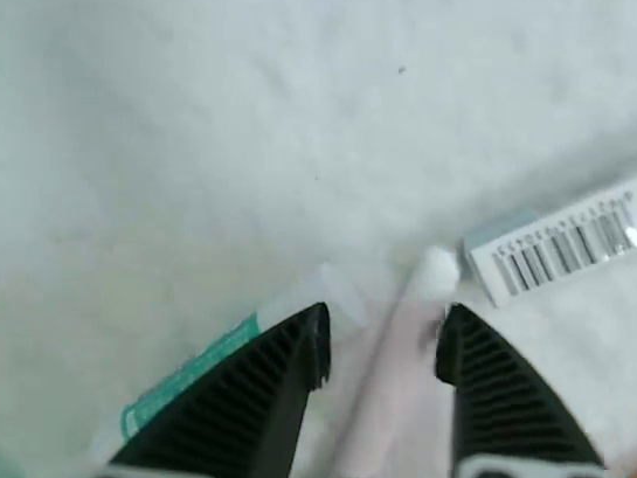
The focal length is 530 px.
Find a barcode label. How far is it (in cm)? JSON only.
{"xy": [588, 240], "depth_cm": 12.7}
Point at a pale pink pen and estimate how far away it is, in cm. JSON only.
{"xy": [378, 410], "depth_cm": 15.0}
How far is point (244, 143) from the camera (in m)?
0.14
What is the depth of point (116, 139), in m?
0.15
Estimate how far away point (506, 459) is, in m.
0.09
